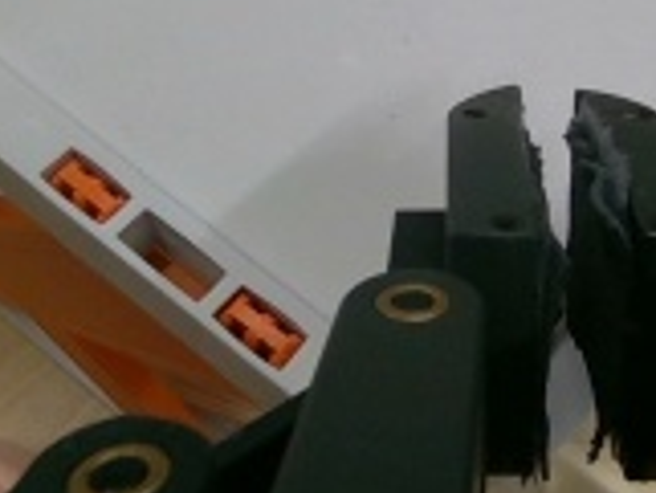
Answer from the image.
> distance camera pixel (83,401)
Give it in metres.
The depth is 0.271m.
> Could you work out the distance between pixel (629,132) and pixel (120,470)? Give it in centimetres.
That's roughly 5.6cm.
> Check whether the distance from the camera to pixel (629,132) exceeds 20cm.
No
